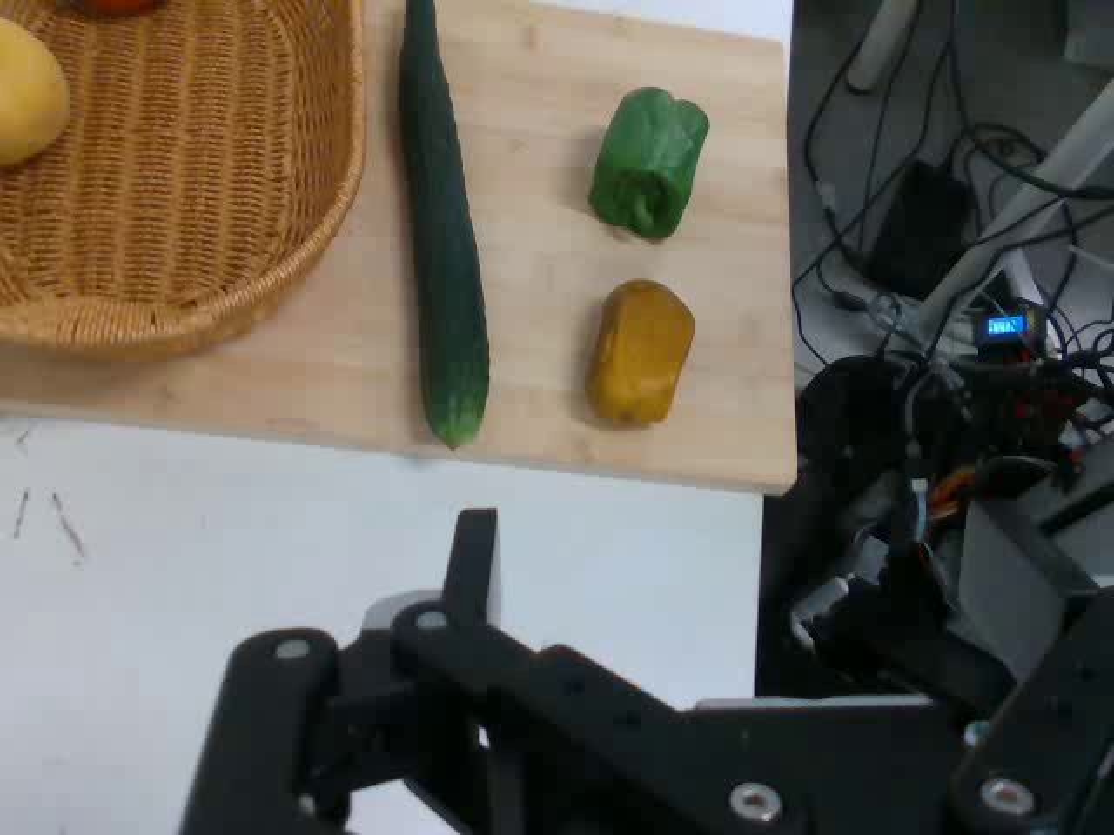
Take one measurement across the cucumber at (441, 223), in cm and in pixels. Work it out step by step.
Physical span ≈ 3.9 cm
Edge pixels: (409, 226), (471, 221)
Apparent span = √((471 - 409)² + (226 - 221)²) = 62 px
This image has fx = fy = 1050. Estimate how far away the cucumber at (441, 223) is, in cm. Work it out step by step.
Depth = focal length × physical span / apparent span = 1050 × 3.9 / 62 = 66.0 cm
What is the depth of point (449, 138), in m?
0.669
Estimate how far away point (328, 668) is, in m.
0.127
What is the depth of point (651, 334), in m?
0.612
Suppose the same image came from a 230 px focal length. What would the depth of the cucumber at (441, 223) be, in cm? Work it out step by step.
Depth = focal length × physical span / apparent span = 230 × 3.9 / 62 = 14.5 cm
